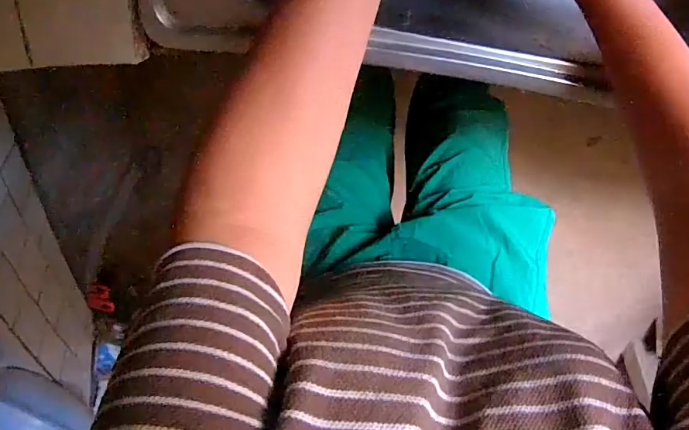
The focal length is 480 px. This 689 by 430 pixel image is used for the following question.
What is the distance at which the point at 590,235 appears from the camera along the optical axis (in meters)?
1.545

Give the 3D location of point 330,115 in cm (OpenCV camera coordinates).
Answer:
(-1.0, -6.3, 30.0)

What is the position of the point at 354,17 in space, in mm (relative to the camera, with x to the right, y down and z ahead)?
(3, -126, 288)

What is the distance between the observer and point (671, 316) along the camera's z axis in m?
0.230

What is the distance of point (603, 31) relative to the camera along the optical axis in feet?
0.936

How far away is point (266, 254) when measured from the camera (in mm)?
289

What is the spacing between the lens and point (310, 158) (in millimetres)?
297

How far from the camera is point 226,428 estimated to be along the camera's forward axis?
0.189 meters

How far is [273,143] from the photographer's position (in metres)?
0.277

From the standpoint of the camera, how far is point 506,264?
57.8 centimetres

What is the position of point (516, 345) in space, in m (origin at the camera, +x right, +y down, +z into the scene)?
(0.099, 0.077, 0.260)

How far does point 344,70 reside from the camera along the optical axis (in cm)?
29.8
